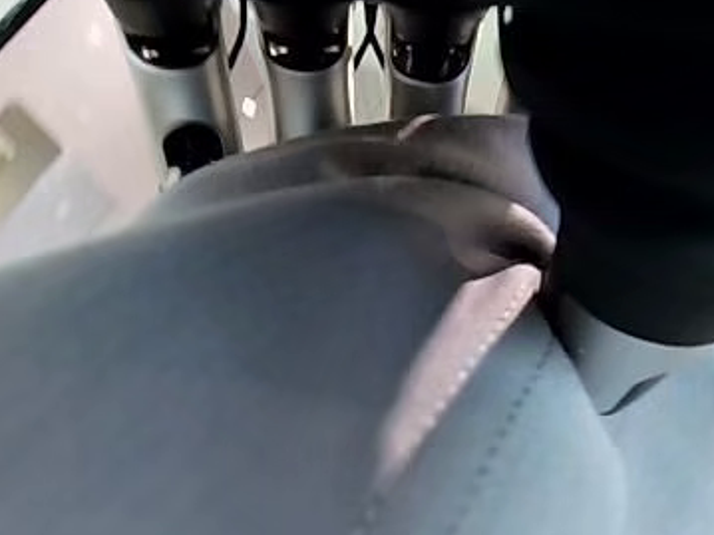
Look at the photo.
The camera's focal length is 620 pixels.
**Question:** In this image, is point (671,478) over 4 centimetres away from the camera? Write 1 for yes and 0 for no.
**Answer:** 1

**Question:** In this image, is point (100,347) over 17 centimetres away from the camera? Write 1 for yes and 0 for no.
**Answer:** 0

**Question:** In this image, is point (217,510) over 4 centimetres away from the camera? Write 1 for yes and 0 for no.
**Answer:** 1

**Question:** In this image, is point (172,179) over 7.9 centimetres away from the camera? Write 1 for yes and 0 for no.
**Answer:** 1

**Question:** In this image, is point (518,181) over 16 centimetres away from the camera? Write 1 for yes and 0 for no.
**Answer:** 0

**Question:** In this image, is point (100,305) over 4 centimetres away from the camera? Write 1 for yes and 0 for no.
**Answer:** 1

